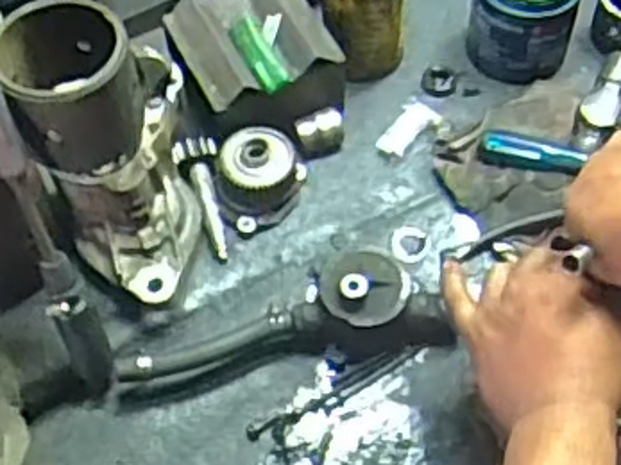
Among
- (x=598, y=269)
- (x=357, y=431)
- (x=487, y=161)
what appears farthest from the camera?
(x=487, y=161)

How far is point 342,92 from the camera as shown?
904 mm

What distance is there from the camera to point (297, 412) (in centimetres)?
75.8

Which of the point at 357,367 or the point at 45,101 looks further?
the point at 357,367

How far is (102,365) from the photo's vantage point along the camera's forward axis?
761 millimetres

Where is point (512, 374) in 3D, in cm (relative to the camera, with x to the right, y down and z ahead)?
(12.3, 8.7, 60.7)

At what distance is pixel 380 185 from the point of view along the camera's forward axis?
34.04 inches

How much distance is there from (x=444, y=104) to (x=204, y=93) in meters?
0.216

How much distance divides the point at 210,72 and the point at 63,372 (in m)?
0.271

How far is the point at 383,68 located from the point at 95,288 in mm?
329

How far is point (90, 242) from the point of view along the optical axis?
80.2 centimetres

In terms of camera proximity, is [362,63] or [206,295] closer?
[206,295]

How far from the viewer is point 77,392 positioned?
78.1 centimetres

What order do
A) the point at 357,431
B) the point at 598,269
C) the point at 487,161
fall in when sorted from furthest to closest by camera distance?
the point at 487,161
the point at 357,431
the point at 598,269

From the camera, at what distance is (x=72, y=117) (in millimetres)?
645

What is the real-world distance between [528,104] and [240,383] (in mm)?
359

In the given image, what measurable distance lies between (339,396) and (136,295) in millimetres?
175

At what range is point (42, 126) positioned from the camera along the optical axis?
0.648 m

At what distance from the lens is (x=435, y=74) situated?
90.9 cm

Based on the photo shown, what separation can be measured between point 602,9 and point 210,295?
0.439 metres

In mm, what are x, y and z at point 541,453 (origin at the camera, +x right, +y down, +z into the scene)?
(127, 122, 550)

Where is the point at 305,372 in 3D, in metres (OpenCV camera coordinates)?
(-0.004, 0.109, 0.779)

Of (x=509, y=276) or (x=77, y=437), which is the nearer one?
(x=509, y=276)
